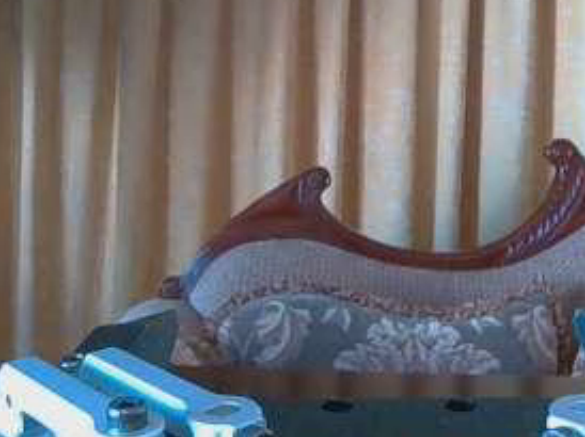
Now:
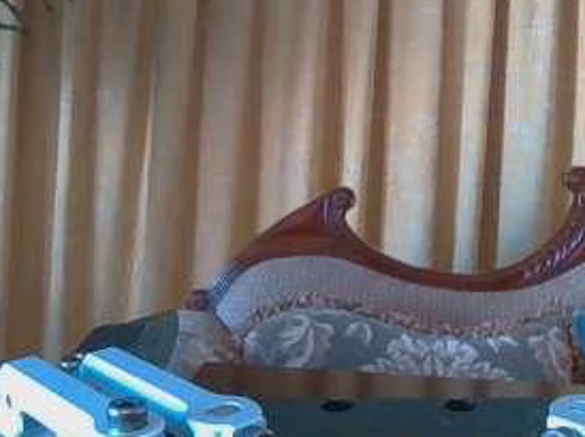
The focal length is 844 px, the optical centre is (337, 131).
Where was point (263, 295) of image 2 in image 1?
[237, 281]
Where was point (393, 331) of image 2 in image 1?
[373, 315]
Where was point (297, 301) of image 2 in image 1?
[272, 287]
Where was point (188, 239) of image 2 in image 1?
[161, 225]
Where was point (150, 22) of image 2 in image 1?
[114, 1]
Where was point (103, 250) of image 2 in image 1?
[73, 238]
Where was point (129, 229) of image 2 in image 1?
[98, 216]
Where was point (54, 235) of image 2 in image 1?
[21, 225]
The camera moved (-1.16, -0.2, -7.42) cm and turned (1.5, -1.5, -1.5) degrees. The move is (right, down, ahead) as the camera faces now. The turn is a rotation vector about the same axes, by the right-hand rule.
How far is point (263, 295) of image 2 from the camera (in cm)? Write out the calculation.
Same point in image 1: (237, 281)
Lens distortion: small
Corrected for the turn = (237, 281) rotated by (-1.5, 1.5, 1.5) degrees = (255, 301)
Shift in x = 255 - 263 = -8 px, too small to triangulate
Depth ≈ 186.7 cm
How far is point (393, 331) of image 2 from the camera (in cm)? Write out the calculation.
Same point in image 1: (373, 315)
Lens distortion: small
Corrected for the turn = (373, 315) rotated by (-1.5, 1.5, 1.5) degrees = (390, 340)
Shift in y = 340 - 331 = 9 px, too small to triangulate
Depth ≈ 172.8 cm
